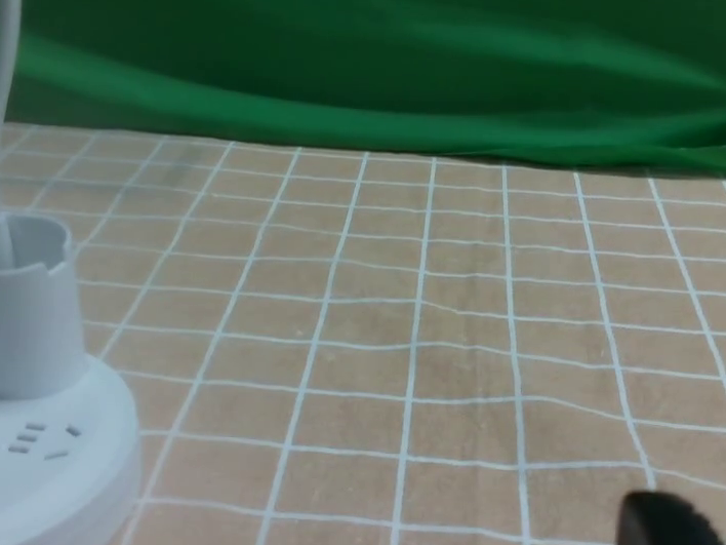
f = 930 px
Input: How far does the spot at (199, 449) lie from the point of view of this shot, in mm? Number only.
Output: 387
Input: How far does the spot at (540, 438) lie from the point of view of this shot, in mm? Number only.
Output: 398
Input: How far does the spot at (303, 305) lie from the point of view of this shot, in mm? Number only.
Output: 488
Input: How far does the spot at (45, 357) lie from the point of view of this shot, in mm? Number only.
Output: 356
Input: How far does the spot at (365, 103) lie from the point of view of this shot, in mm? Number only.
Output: 676
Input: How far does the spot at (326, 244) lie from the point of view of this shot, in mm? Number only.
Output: 550
